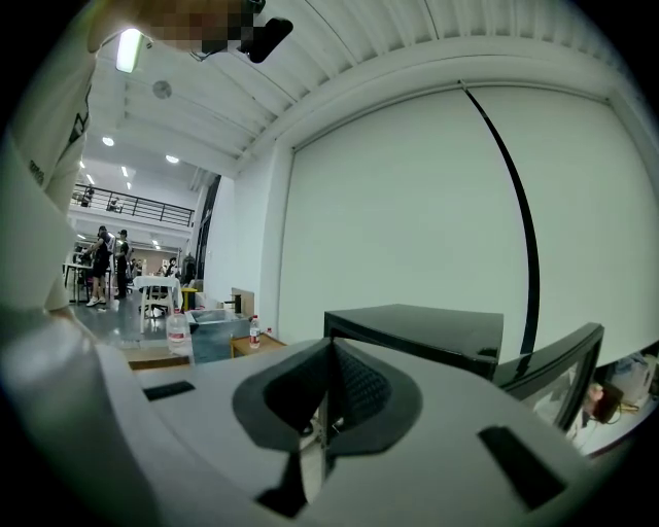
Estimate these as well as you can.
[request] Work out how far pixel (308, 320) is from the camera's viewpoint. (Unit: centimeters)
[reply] 122cm
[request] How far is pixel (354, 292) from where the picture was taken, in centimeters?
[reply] 102cm
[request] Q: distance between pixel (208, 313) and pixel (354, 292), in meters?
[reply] 1.46m
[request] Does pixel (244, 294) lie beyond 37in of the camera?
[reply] Yes
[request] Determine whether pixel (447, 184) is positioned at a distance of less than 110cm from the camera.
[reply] Yes
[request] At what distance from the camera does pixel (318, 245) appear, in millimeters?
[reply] 1241mm
